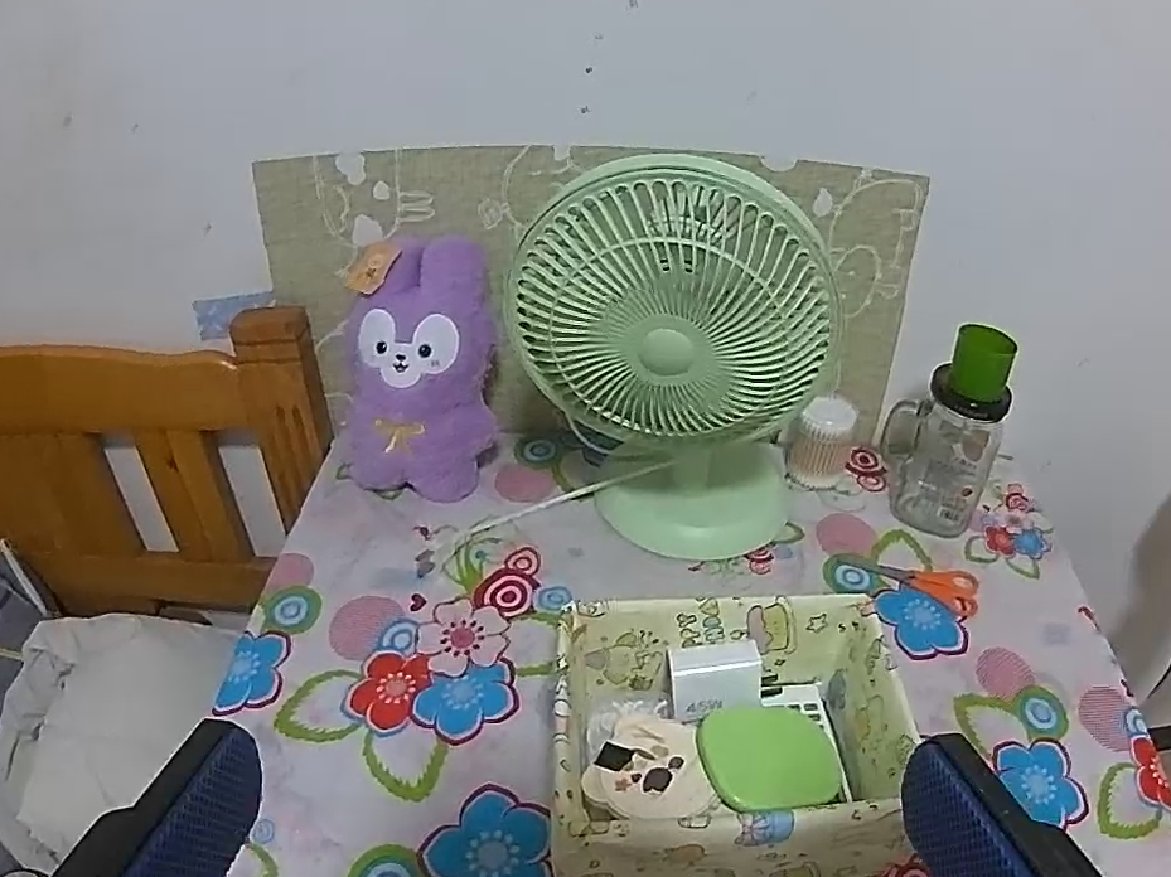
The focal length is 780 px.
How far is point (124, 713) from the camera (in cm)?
56.2
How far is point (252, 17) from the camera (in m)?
0.514
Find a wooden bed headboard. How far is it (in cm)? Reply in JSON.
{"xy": [62, 458], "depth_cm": 77.8}
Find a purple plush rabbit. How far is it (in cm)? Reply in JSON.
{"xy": [421, 382], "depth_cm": 63.4}
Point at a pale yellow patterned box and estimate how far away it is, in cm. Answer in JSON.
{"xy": [725, 854], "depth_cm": 36.1}
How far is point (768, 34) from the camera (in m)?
0.523
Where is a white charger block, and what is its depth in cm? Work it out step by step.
Position in the image: (712, 678)
Edge pixels: (670, 685), (762, 674)
Size in the image = sqrt((762 - 670)**2 + (685 - 674)**2) = 93 px
True size ~ 5.8 cm
Distance from the camera = focal length * true size / size in the image = 780 * 5.8 / 93 = 48.6 cm
